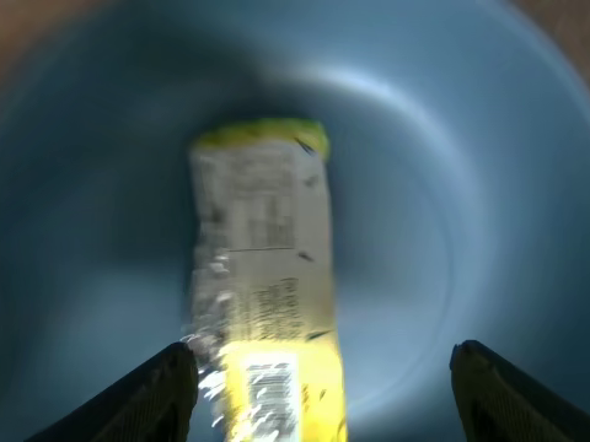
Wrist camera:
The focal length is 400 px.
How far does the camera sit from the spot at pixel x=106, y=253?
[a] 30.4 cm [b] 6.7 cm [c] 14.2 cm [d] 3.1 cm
c
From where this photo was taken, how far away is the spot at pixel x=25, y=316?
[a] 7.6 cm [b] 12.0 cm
b
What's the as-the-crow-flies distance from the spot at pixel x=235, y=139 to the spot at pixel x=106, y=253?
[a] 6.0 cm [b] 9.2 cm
a
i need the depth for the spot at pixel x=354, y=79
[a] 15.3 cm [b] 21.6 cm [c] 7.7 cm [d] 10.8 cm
a
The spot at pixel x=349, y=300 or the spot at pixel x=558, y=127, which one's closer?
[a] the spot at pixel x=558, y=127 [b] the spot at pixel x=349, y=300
a
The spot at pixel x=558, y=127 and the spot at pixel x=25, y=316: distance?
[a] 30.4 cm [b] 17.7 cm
b
